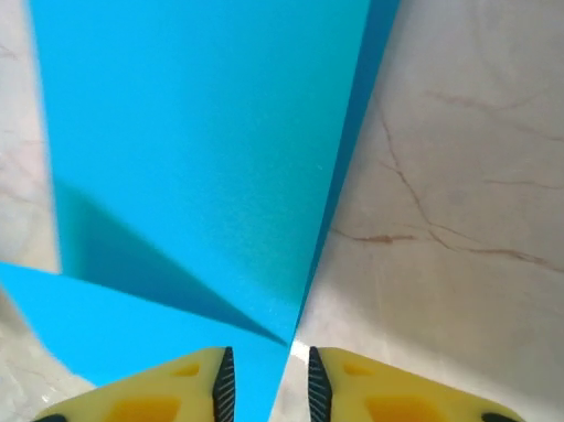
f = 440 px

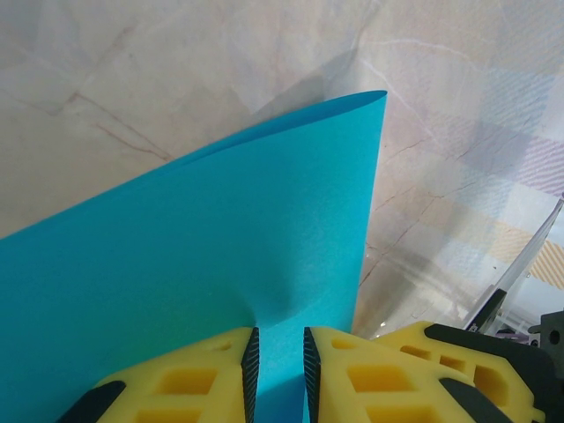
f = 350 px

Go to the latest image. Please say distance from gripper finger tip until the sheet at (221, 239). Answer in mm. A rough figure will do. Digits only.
42
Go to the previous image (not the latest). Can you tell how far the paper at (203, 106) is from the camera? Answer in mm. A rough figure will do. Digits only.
102
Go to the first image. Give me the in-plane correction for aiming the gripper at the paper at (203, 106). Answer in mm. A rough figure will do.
16 to the left and 48 up
